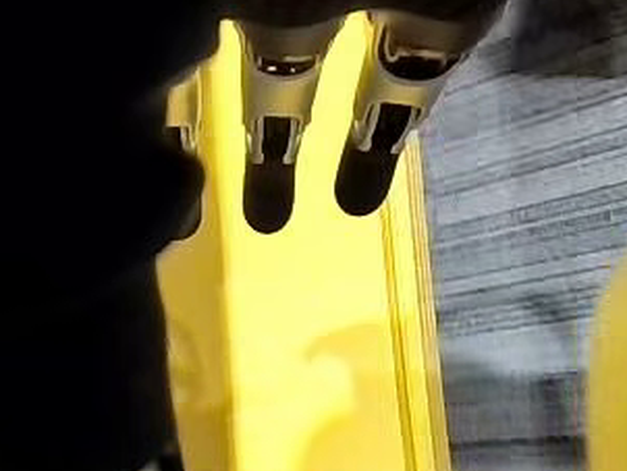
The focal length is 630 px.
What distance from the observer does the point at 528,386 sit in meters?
0.53

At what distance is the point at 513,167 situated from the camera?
0.56 m

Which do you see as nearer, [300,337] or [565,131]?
[300,337]

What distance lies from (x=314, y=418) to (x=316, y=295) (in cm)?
7.9

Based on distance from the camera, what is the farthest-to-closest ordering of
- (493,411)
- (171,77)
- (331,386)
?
1. (493,411)
2. (331,386)
3. (171,77)

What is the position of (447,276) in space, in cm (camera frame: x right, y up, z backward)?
(11.5, -3.9, -57.0)

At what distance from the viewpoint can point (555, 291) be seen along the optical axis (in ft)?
1.75

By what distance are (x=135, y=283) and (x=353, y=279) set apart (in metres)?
0.34

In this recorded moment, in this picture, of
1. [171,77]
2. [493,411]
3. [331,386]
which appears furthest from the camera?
[493,411]

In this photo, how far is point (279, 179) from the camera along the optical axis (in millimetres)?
167

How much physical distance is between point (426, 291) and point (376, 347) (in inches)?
2.72

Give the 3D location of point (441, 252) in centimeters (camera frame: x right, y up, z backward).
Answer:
(11.0, -1.7, -57.4)

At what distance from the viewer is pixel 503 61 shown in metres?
0.57

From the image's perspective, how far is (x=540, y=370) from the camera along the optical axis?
527 millimetres

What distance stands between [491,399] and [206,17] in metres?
0.53

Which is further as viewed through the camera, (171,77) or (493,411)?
(493,411)

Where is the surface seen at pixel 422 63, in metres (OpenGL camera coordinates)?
(0.019, 0.030, -0.121)

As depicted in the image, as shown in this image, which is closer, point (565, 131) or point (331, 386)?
point (331, 386)

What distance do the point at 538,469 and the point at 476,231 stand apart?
0.20 meters

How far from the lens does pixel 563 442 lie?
1.682 ft

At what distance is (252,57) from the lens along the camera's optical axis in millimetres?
130

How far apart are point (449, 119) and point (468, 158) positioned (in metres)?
0.04

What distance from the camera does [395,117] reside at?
0.459ft
